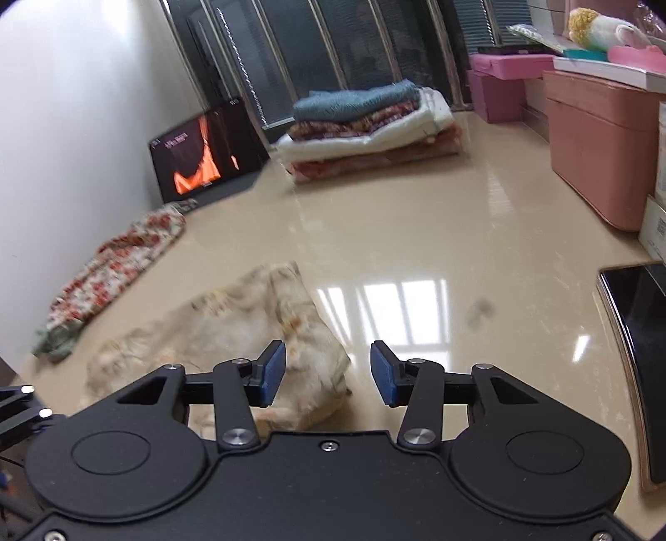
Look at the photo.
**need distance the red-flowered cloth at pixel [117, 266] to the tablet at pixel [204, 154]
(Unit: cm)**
Around 34.8 centimetres.

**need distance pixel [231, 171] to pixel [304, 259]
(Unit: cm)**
Around 45.9 centimetres.

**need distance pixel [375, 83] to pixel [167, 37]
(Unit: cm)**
Around 68.6 centimetres.

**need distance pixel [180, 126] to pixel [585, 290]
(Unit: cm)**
Around 81.6 centimetres.

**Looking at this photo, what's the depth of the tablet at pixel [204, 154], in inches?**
Around 25.9 inches.

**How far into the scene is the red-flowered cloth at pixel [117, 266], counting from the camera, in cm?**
Around 45.0 centimetres.

